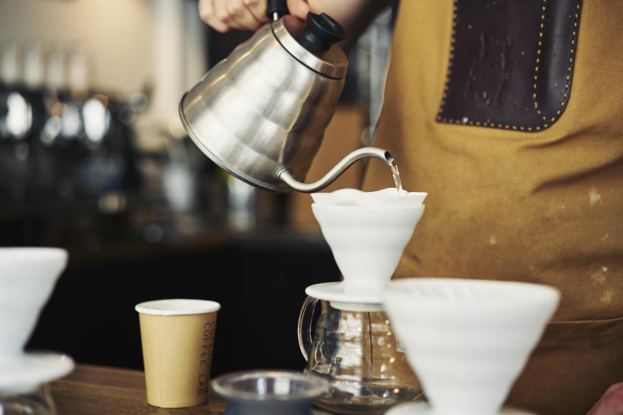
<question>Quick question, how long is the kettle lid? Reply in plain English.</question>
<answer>I'd say 0.083 m.</answer>
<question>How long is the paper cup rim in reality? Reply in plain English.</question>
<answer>Maybe 0.083 m.</answer>
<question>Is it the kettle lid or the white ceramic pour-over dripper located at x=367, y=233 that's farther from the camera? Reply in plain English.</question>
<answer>The kettle lid is the farther one.</answer>
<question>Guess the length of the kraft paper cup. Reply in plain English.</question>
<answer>0.102 m.</answer>
